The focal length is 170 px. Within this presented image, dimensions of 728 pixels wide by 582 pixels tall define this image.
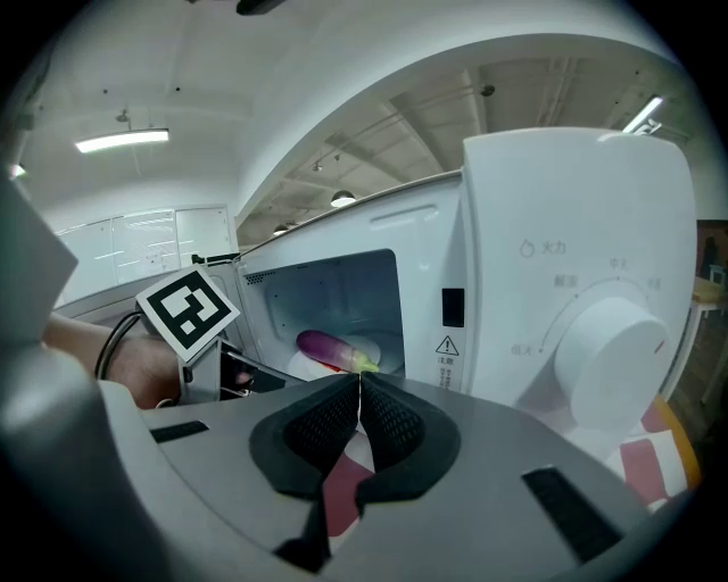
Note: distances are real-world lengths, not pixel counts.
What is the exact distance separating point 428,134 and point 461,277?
5012 mm

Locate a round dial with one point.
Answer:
(614,354)

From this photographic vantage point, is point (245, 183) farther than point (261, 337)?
Yes

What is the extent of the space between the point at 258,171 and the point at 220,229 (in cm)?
146.4

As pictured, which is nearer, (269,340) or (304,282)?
(269,340)

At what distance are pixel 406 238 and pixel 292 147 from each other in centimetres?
197.3

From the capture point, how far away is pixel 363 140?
3147 mm

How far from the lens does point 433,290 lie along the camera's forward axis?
9.5 centimetres

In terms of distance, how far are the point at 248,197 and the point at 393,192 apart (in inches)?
121.29

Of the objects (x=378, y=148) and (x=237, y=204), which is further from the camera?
(x=378, y=148)

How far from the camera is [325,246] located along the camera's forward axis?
0.135m

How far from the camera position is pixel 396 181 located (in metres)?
5.471

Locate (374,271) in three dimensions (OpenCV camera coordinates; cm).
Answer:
(3.1, -4.3, 41.4)

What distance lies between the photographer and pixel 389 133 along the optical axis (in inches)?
118.49

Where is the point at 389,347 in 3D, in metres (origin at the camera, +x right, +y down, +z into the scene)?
(0.053, 0.113, 0.319)

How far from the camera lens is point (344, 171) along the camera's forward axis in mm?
4361

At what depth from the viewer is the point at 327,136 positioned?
1.280m

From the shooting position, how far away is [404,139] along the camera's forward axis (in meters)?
3.263

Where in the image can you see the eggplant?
[331, 349]
